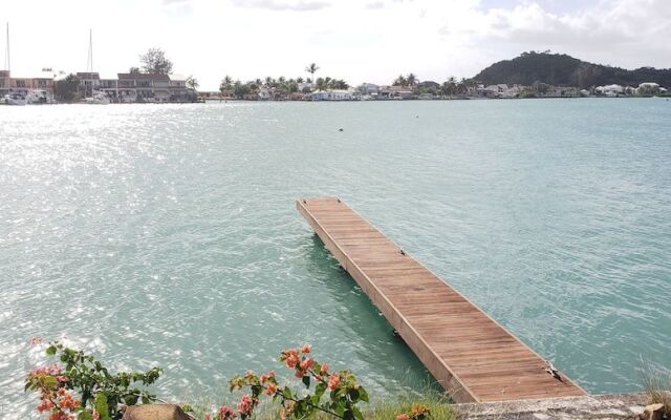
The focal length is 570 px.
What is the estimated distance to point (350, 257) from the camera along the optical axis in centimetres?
1662

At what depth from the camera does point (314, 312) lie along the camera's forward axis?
15359 mm

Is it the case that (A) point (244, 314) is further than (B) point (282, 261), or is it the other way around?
(B) point (282, 261)

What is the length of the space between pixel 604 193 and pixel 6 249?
30.7m

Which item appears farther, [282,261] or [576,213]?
[576,213]

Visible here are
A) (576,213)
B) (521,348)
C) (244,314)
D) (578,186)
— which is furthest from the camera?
(578,186)

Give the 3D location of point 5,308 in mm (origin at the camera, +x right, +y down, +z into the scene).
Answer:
(-8803, 2617, 15180)

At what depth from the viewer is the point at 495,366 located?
10305 millimetres

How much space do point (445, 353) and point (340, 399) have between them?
18.7 ft

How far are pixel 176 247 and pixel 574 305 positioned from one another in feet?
44.8

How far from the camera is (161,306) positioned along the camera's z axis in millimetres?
15633

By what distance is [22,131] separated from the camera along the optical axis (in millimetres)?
77500

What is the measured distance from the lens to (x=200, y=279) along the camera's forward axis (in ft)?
58.1

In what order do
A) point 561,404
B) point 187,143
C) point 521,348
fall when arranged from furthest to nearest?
point 187,143 > point 521,348 > point 561,404

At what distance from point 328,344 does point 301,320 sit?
157 cm

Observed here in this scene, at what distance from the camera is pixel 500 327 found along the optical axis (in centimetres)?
1198

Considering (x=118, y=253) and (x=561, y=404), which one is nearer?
(x=561, y=404)

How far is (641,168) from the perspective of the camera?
45.4m

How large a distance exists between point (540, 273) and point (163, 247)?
43.8 ft

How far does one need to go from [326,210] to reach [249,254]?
12.5 ft

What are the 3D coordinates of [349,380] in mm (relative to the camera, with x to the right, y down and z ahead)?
(140, 1681, 5609)

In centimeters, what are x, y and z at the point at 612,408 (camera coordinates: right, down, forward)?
(349, 250, 715)

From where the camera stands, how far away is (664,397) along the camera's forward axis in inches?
274
